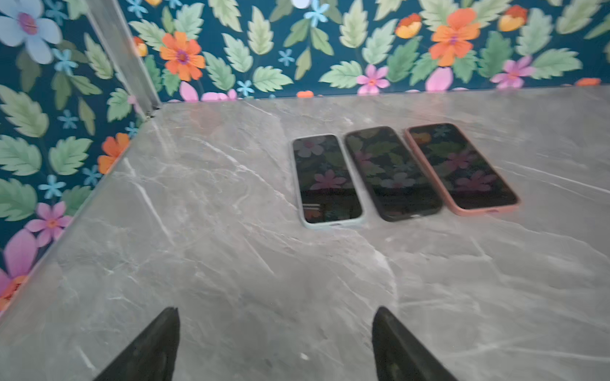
Need depth of the spot at (516,85) from the camera. (Unit: cm)
48.8 centimetres
Looking at this photo, what's the depth of the spot at (350,279) in cm?
25.3 centimetres
Distance of the spot at (261,303) from the lens in cm?
23.6 centimetres
Say the depth of the spot at (479,245). (Unit: cm)
28.1 centimetres
Is it more than 91 centimetres from the camera to the spot at (190,82)? (Y/N)
N
What's the range from the camera to the spot at (402,167) in cm?
34.0 centimetres
Give me the depth of the spot at (384,92). (Unit: cm)
50.2 centimetres
